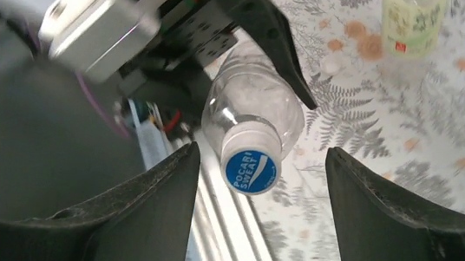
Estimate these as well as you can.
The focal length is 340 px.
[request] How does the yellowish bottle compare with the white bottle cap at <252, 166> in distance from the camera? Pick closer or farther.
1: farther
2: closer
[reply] 1
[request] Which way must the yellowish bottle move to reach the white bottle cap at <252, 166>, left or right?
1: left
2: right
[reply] 1
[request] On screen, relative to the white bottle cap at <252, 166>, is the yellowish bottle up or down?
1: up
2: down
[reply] 1
